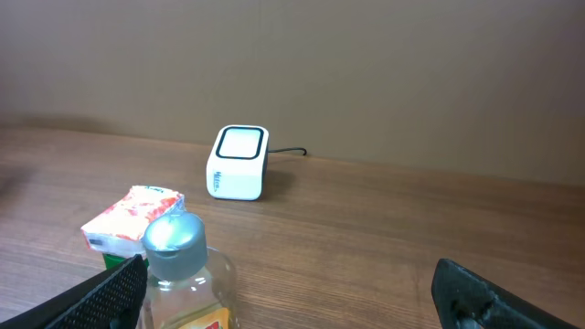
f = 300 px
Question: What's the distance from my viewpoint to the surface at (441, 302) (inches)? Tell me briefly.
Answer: The depth of the surface at (441, 302) is 3.5 in.

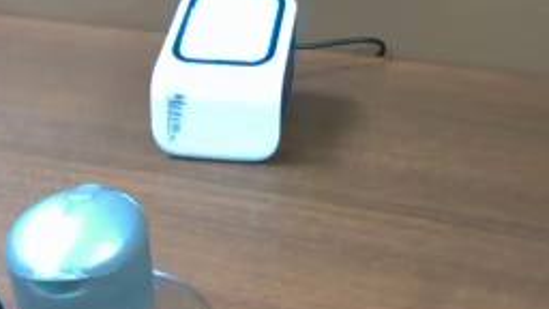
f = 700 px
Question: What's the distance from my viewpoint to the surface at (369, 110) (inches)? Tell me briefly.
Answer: The depth of the surface at (369, 110) is 21.7 in.

